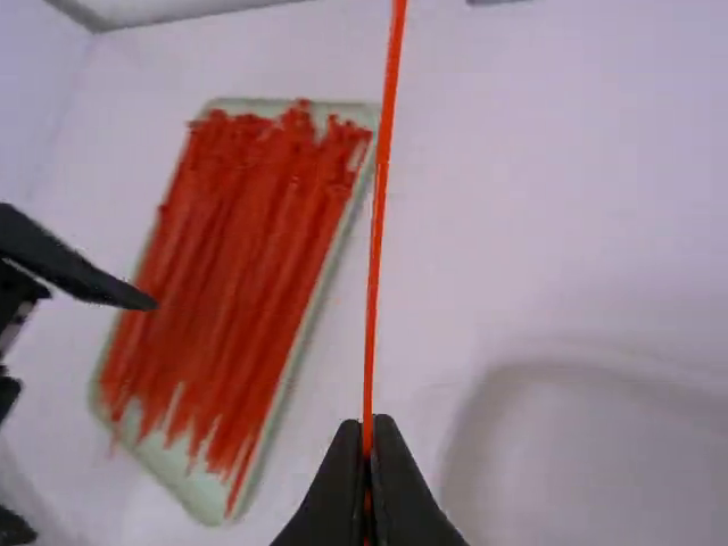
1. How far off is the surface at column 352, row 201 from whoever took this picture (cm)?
Around 36 centimetres.
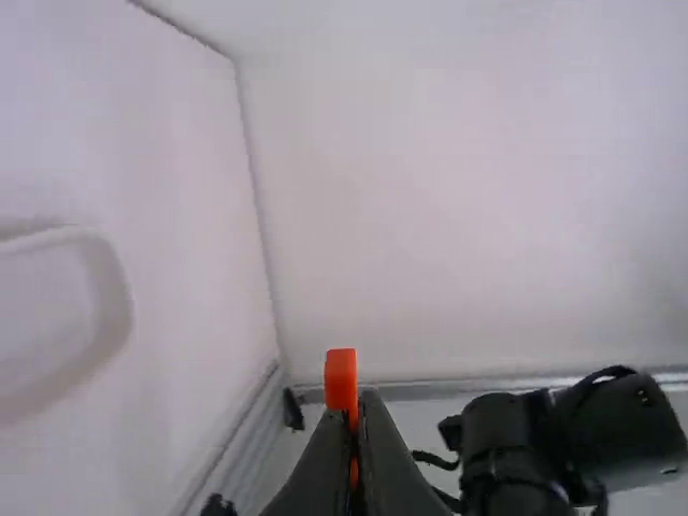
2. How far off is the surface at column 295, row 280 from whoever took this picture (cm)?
Around 99 centimetres.
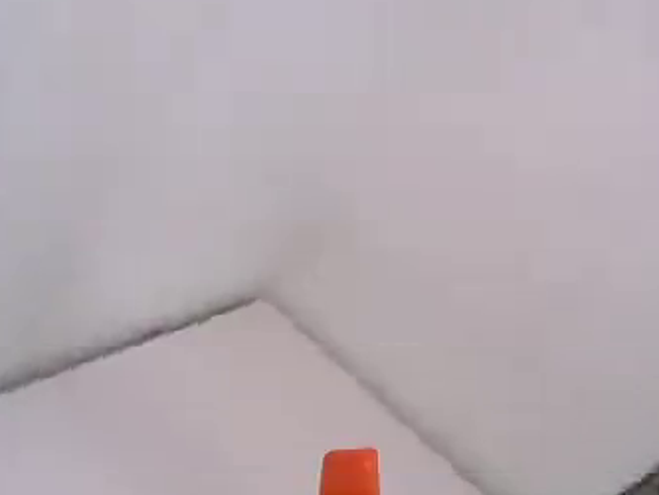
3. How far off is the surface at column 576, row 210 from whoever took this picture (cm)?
Around 91 centimetres.
